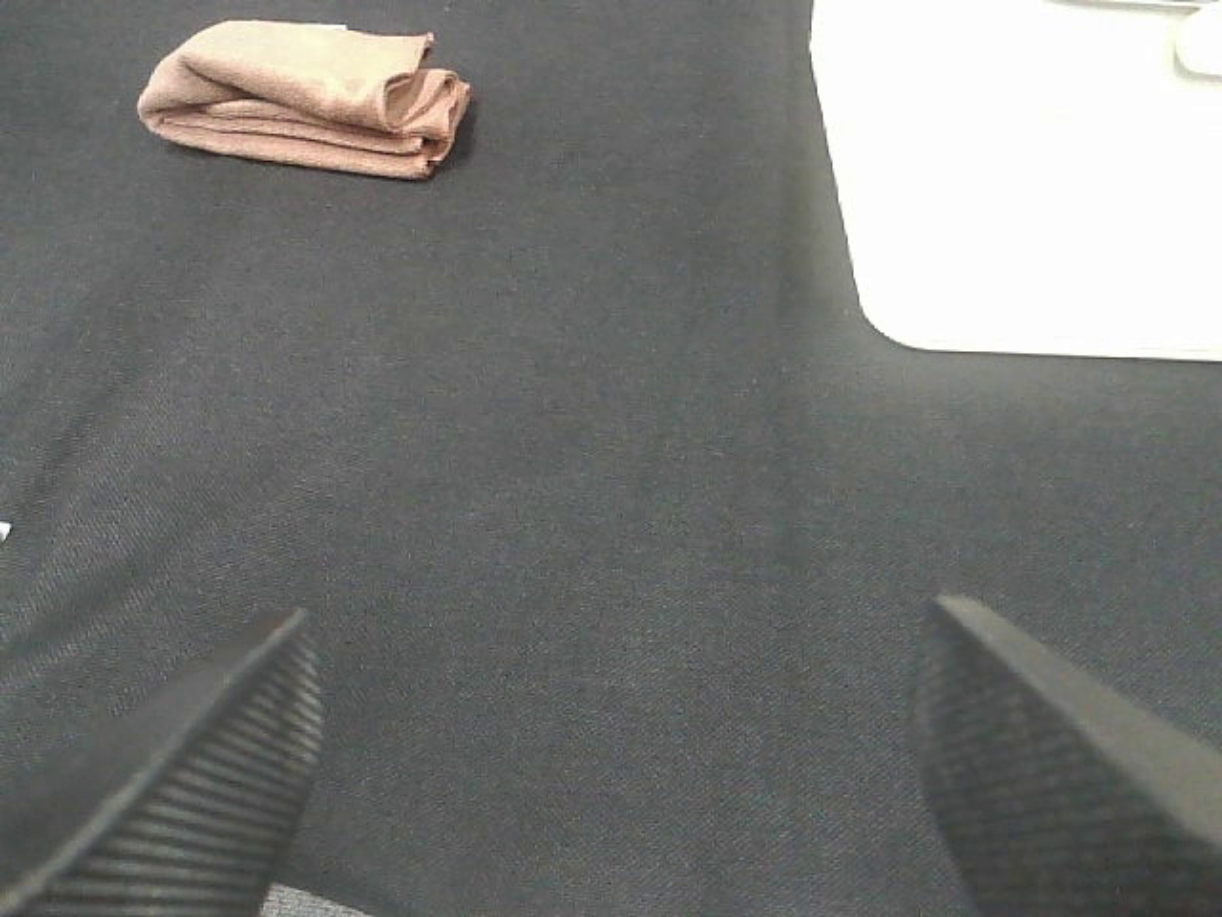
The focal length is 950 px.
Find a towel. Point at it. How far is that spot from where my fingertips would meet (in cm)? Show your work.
Where the fingertips would meet: pixel (612, 674), depth ≈ 12.0 cm
Towel: pixel (302, 94), depth ≈ 49.5 cm
Ahead = object depth - fingertip depth = 49.5 - 12.0 = 37.5 cm
Right of the fingertips ≈ -15.9 cm
Down from the fingertips ≈ -20.2 cm
Distance = sqrt(ahead^2 + right^2 + down^2) = sqrt(37.5^2 + (-15.9)^2 + (-20.2)^2) = 45.5 cm
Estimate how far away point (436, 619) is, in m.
0.359
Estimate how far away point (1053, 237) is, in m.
0.493
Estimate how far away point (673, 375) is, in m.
0.431
